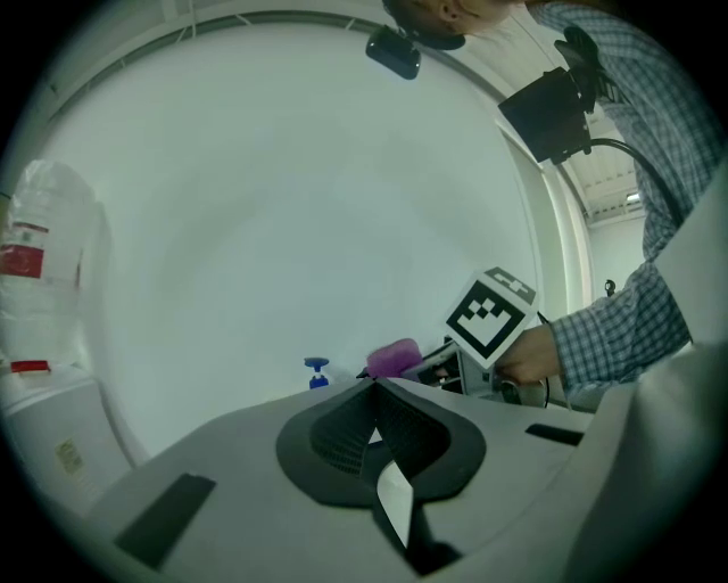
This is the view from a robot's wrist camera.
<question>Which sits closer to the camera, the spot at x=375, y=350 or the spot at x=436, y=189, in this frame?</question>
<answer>The spot at x=375, y=350</answer>
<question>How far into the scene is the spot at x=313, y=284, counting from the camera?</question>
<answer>~29.8 cm</answer>
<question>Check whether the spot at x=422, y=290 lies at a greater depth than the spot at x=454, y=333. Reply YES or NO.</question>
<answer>YES</answer>
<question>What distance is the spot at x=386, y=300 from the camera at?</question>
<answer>~34.0 cm</answer>
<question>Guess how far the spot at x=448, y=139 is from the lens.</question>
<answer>~43.6 cm</answer>
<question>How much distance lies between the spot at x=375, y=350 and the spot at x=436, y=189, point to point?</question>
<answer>~42.3 cm</answer>
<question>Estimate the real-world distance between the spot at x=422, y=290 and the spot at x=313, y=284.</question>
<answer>~23.0 cm</answer>
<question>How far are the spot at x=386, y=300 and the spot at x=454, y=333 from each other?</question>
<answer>~19.6 cm</answer>
